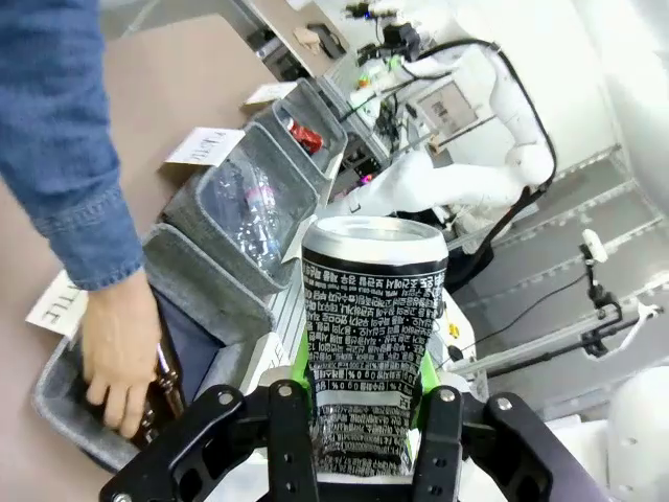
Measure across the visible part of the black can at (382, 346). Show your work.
True size: about 3.7 cm
Edge pixels: (308, 346), (427, 346)
Size in the image = 427 - 308 = 119 px
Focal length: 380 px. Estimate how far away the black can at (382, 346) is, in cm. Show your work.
Depth = focal length * true size / size in the image = 380 * 3.7 / 119 = 11.8 cm
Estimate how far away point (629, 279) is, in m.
2.489
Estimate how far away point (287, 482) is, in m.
0.079
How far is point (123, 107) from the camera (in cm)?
60.6
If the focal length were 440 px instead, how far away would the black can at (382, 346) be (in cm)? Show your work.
Depth = focal length * true size / size in the image = 440 * 3.7 / 119 = 13.7 cm
